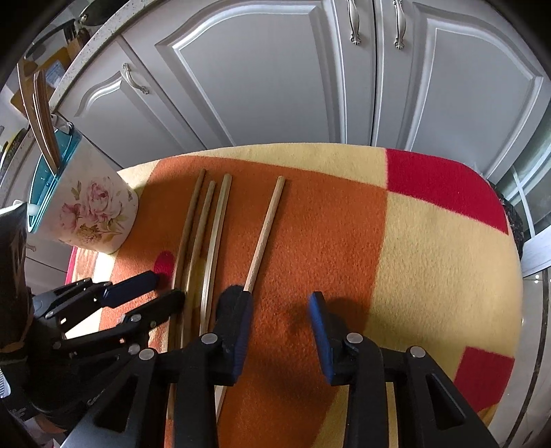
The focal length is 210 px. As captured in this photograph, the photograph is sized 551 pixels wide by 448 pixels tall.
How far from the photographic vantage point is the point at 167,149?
1.805ft

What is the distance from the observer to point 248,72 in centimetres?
29.8

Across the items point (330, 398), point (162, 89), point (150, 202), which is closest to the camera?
point (330, 398)

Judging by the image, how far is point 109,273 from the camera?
193 millimetres

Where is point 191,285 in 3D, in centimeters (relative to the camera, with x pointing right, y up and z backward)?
(-6.8, -3.2, -15.5)

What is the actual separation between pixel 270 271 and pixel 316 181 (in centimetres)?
7.7

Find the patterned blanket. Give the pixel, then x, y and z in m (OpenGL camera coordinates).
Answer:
[430,241], at (0.108, 0.002, -0.121)

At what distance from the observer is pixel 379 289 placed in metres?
0.122

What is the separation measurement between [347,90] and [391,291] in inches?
14.61

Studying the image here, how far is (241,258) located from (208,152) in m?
0.129

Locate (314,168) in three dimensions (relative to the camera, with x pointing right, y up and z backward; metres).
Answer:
(0.030, 0.062, -0.163)

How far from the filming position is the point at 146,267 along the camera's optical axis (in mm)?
177

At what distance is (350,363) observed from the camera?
7.1 cm

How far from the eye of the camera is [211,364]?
0.224 feet

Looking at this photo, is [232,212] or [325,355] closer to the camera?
[325,355]

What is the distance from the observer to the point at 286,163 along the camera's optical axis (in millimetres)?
171

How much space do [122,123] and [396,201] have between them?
68.7cm

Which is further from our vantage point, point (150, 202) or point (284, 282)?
point (150, 202)

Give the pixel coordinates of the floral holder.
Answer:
[93,214]
